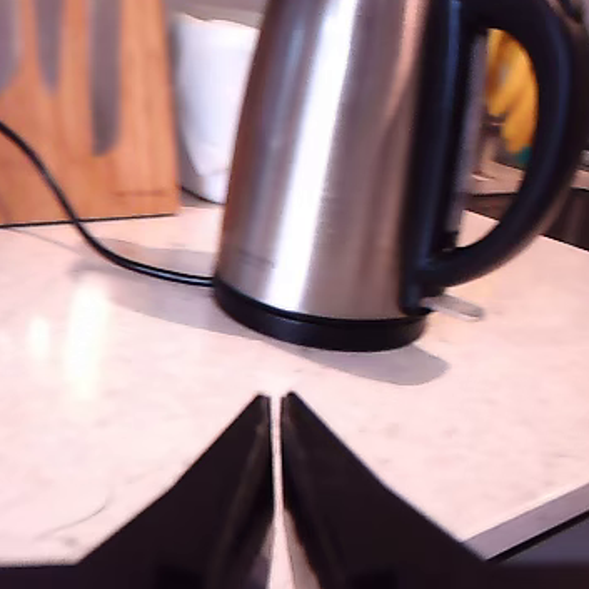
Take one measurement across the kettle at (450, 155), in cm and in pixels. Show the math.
True size ≈ 18.9 cm
Opposite edges: (243, 103), (569, 185)
Apparent size = sqrt((569 - 243)^2 + (185 - 103)^2) = 336 px
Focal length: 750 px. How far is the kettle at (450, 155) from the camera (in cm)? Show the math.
Distance from the camera = focal length * true size / apparent size = 750 * 18.9 / 336 = 42.2 cm
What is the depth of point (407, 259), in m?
0.45
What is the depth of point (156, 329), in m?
0.46
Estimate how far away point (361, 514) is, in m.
0.09
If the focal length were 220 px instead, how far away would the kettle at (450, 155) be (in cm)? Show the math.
Distance from the camera = focal length * true size / apparent size = 220 * 18.9 / 336 = 12.4 cm
